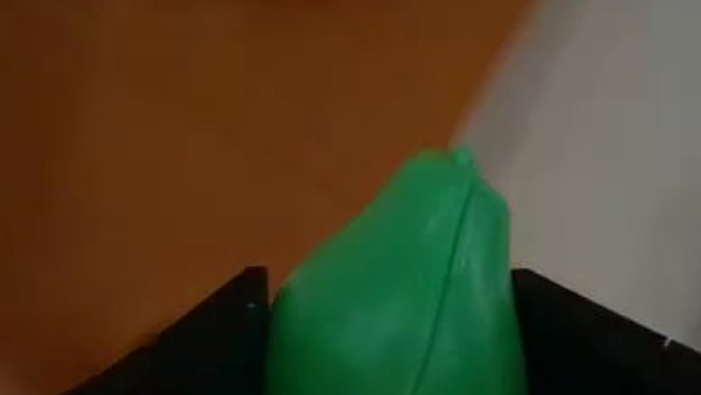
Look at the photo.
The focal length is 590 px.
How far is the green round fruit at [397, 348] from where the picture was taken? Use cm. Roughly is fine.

roughly 9 centimetres

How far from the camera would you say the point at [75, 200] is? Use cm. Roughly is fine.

roughly 19 centimetres

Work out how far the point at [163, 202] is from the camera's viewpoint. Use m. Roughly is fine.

roughly 0.19 metres

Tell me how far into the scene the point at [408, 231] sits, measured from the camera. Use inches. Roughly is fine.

roughly 4 inches

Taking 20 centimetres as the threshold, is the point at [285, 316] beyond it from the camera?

no

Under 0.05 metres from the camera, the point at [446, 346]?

no

